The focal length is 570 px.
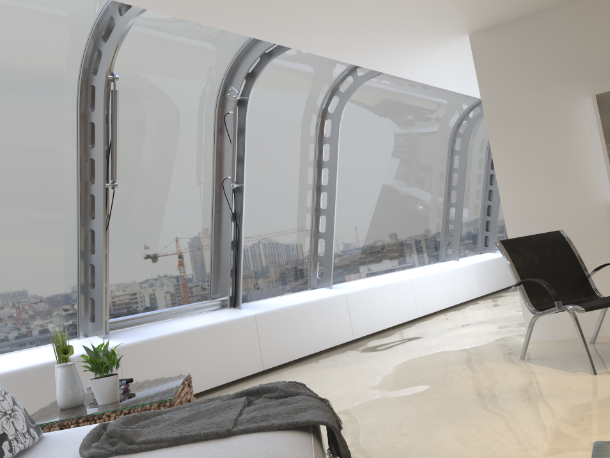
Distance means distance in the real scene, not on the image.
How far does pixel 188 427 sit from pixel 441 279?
7.13m

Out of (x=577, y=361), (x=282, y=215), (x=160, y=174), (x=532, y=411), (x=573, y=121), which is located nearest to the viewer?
(x=532, y=411)

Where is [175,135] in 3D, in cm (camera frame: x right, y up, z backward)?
(-125, 90, -548)

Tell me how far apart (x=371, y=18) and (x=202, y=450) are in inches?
149

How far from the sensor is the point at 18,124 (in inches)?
173

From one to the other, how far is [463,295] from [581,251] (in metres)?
4.38

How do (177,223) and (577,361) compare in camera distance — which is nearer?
(577,361)

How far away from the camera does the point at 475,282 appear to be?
31.4 feet

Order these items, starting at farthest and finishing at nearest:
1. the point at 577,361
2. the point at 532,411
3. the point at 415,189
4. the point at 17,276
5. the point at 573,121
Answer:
the point at 415,189 > the point at 573,121 > the point at 17,276 > the point at 577,361 > the point at 532,411

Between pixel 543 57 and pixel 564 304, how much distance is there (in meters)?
2.21

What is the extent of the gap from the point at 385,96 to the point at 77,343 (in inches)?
198

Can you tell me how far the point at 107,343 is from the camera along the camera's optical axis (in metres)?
3.36

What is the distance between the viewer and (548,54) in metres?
5.00

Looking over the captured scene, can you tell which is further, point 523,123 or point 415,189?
point 415,189

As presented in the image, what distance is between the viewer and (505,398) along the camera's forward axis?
3.45 m

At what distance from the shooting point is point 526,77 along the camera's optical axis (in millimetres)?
5087

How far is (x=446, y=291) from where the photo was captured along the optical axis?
8.79 m

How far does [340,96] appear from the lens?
6817mm

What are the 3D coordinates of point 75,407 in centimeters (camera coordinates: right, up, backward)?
(-132, -103, -327)

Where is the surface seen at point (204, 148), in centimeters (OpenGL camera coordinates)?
(-102, 82, -575)

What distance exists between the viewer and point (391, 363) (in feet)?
17.3

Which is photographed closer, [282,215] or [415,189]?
[282,215]

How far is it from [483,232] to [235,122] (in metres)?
6.85
